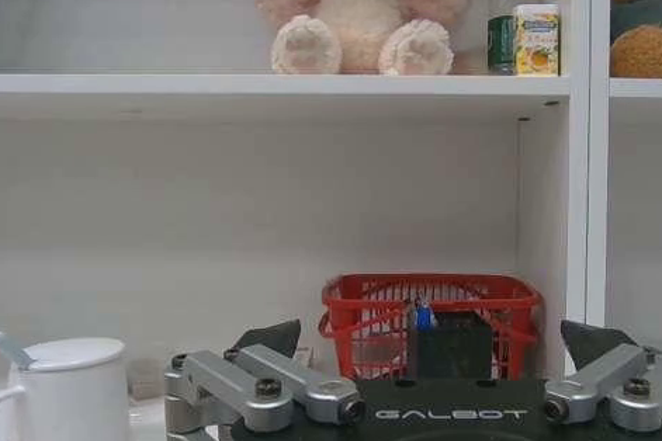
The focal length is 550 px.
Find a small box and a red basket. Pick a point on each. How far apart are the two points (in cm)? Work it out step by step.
Small box: pixel (539, 21), depth ≈ 55.9 cm
Red basket: pixel (363, 320), depth ≈ 60.3 cm
Gap across the image ≈ 36.2 cm
Depth gap = 60.3 − 55.9 = 4.4 cm
Distance = √(gap across the image² + depth gap²) = √(36.2² + 4.4²) = 36.5 cm
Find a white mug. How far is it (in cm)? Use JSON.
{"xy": [69, 398], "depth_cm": 44.1}
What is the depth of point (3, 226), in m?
0.77
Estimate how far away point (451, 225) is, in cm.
77.3
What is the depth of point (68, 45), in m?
0.76
